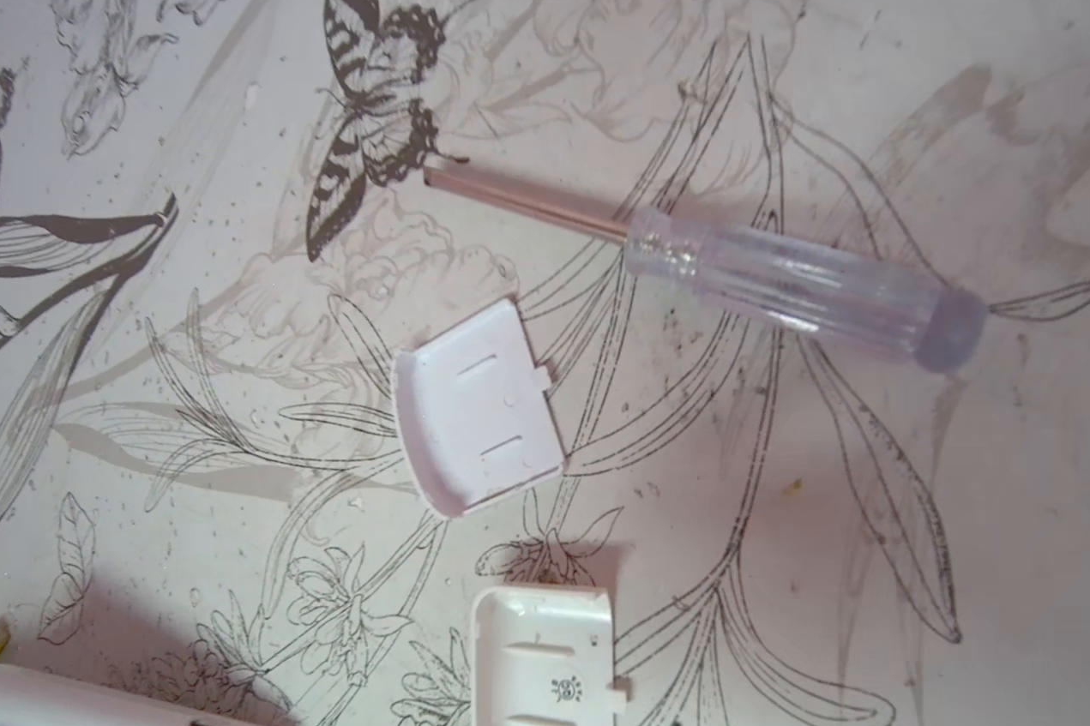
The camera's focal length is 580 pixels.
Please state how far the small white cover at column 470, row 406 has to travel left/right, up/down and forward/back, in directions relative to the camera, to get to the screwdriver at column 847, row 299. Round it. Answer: 9 cm right, 2 cm up and 5 cm back
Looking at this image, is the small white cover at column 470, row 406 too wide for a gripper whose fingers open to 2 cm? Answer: Yep
